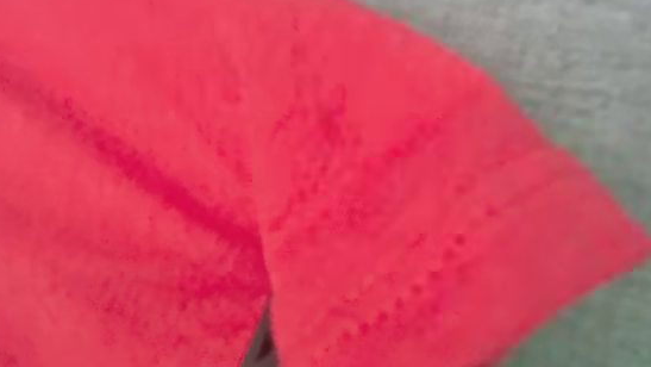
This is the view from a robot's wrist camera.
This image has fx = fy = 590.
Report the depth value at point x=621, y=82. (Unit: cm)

roughly 8.4 centimetres

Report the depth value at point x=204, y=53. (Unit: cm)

roughly 10.8 centimetres

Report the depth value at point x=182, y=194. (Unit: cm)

roughly 11.3 centimetres

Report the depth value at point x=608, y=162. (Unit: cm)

roughly 8.4 centimetres

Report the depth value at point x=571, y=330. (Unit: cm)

roughly 8.6 centimetres

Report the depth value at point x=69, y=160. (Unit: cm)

roughly 12.3 centimetres

